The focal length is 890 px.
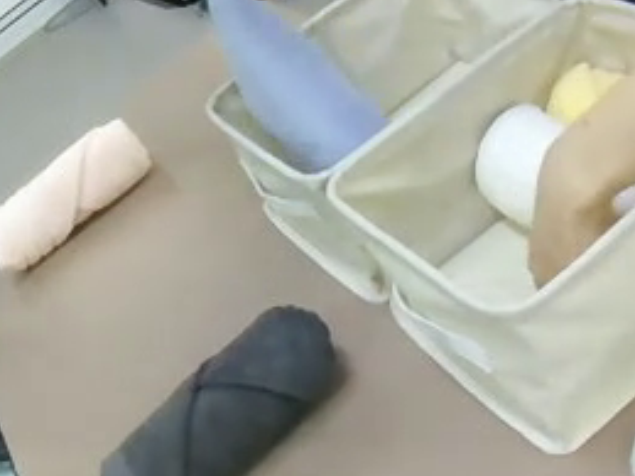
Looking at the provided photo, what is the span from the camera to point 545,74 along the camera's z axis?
28.11 inches

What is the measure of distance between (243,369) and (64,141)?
2.826 m

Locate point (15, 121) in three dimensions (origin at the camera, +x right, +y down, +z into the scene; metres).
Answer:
(-1.289, -0.522, 3.679)

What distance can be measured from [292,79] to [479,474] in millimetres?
352

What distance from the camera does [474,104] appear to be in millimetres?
689

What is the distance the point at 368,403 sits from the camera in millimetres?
674

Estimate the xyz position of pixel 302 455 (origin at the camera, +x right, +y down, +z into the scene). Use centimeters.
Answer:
(-1.0, 16.6, 66.8)

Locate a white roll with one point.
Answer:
[520, 163]

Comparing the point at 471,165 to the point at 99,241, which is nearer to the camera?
the point at 471,165

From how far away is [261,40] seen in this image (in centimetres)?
72.4

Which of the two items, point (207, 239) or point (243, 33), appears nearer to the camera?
point (243, 33)

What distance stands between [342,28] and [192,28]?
2.817 m

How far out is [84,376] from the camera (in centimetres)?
84.6

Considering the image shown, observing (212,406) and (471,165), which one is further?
(471,165)

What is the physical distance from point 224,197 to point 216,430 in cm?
36.8

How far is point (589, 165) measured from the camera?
1.702ft

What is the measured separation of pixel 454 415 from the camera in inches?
24.98

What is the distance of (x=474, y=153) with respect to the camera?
0.711 meters
